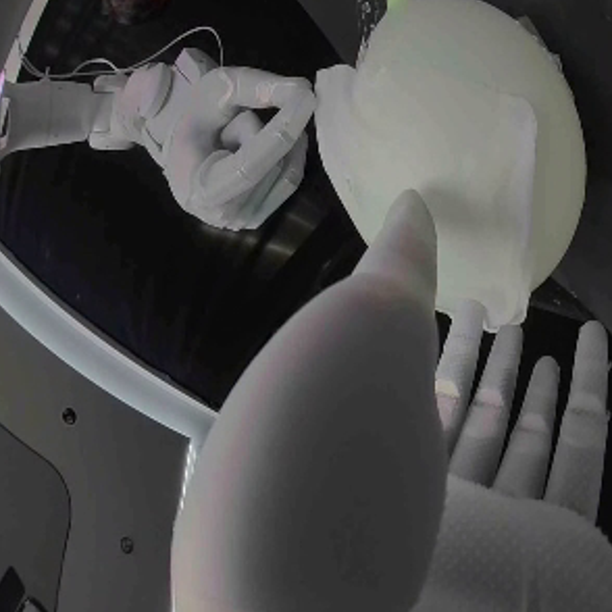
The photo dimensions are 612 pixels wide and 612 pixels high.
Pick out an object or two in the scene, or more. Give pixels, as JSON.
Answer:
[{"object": "balloon", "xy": [525, 123]}]

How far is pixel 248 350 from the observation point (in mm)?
1458

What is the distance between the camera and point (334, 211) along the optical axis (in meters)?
1.208

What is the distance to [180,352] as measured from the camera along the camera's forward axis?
1.400 m

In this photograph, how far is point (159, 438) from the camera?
4.023 ft

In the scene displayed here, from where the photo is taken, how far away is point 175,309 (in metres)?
1.293

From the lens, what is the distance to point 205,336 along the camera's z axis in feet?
4.554

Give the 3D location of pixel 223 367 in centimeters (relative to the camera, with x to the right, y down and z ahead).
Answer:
(-44.5, 25.3, 148.7)

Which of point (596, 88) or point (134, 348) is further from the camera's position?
point (134, 348)

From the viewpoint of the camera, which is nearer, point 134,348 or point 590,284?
point 590,284

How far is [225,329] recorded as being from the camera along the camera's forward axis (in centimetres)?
139.5

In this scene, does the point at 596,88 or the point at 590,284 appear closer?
the point at 596,88

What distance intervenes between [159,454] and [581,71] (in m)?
1.539

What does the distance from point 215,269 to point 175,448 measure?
28.05 inches

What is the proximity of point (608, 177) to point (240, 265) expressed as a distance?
126.4 cm

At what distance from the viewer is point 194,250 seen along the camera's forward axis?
1198 millimetres

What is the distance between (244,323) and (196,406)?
0.474 meters

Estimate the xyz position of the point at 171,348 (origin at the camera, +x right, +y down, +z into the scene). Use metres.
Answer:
(-0.687, 0.159, 1.376)
